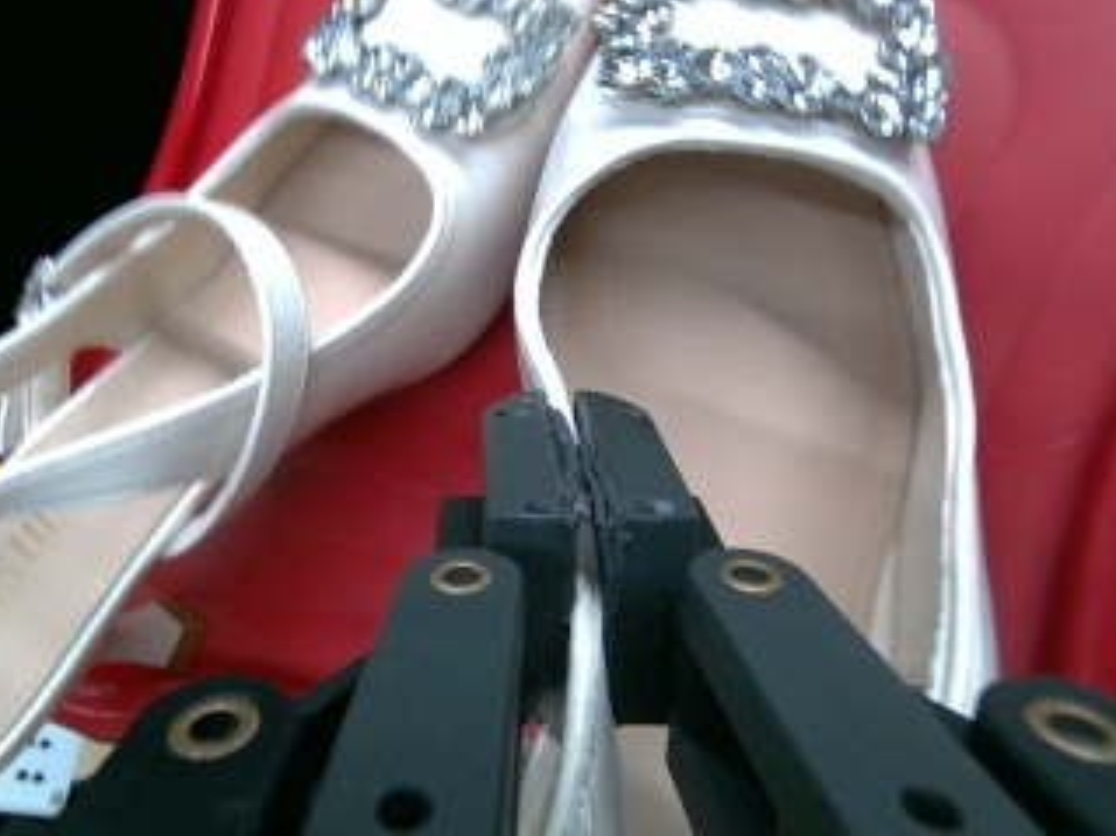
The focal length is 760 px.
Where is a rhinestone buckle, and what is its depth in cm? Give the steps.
Position in the image: (890, 99)
Endpoints: (603, 69), (949, 69)
Size in pixels = 949 - 603 = 346 px
Actual size: about 5.7 cm
Depth = focal length * actual size / size in pixels = 760 * 5.7 / 346 = 12.5 cm
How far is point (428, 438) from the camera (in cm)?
19.4
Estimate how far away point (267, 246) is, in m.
0.139
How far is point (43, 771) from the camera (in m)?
0.345
